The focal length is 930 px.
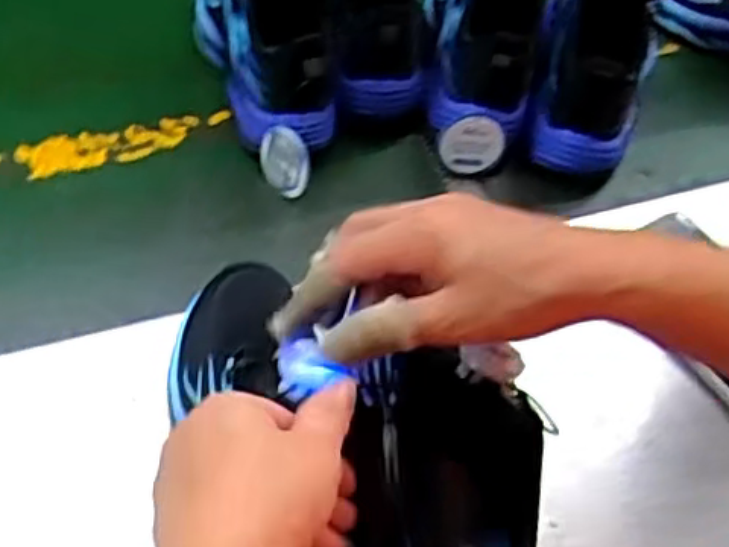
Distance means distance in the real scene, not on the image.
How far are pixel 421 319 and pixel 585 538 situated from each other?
197mm

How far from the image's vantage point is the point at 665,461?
563 millimetres

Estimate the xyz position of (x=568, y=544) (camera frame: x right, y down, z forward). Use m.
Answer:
(0.106, 0.144, 0.515)

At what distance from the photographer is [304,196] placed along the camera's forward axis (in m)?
0.661

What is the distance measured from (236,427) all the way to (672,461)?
326mm

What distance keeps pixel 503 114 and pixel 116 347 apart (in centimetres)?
31.7

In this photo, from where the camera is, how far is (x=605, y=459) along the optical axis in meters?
0.554

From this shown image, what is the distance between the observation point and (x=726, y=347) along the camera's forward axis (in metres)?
0.391

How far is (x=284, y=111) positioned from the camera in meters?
0.637

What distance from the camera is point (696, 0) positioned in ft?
2.618

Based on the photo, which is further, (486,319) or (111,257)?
(111,257)

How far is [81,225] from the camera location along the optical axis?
0.627m

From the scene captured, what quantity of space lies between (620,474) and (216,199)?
31.6cm

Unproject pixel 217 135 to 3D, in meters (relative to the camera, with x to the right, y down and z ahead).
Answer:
(-0.109, -0.101, 0.675)

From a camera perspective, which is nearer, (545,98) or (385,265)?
(385,265)

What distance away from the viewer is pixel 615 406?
0.573 m

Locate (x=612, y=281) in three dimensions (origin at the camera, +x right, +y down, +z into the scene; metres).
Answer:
(0.094, 0.004, 0.383)

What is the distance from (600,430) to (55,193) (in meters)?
0.386

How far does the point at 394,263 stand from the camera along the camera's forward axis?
1.338 feet

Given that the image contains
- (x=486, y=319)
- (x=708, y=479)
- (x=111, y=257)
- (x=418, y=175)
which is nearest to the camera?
(x=486, y=319)

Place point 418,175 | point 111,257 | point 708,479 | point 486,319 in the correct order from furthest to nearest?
point 418,175 → point 111,257 → point 708,479 → point 486,319

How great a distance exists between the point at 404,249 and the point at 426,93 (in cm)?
30.9
